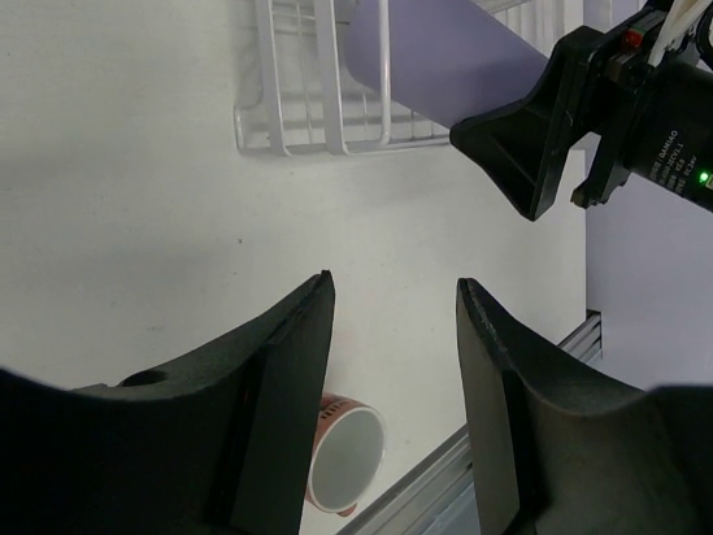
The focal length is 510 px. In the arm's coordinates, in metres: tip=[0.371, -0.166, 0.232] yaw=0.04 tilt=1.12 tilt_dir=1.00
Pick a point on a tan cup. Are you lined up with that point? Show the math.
Tan cup: pixel (347, 453)
Spot straight below the gripper: (113, 242)
Error right in the picture ~ 0.130 m
Error up in the picture ~ -0.156 m
Picture right, in the arm's axes = (cos(yaw), sin(yaw)) = (cos(0.04), sin(0.04)) = (0.999, 0.040)
Picture up, in the arm's axes = (-sin(yaw), cos(yaw)) = (-0.040, 0.999)
Move = error right * picture right + error up * picture up = 0.130 * (0.999, 0.040) + (-0.156) * (-0.040, 0.999) = (0.136, -0.151) m
Goal = tip + move = (0.371, -0.166) + (0.136, -0.151) = (0.507, -0.317) m
Length of the move = sqrt(0.136**2 + (-0.151)**2) = 0.203 m
Lined up (within 0.02 m)? 0.203 >= 0.02, so no
